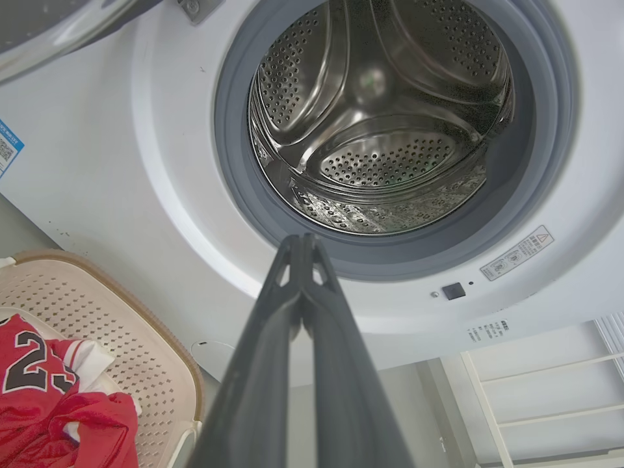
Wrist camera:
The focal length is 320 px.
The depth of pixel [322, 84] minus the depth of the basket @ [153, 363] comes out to 8.4 in.
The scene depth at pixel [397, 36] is 22.6 in.
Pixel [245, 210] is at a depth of 15.5 in.
